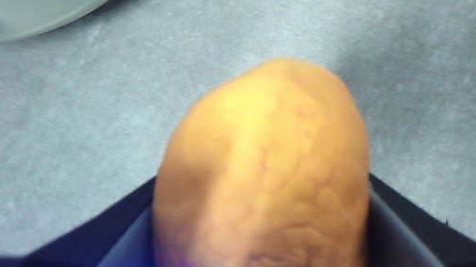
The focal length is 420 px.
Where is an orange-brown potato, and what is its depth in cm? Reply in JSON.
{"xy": [262, 193], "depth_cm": 8.1}
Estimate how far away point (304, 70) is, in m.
0.107
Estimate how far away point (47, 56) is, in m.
0.269
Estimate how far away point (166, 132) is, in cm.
25.8
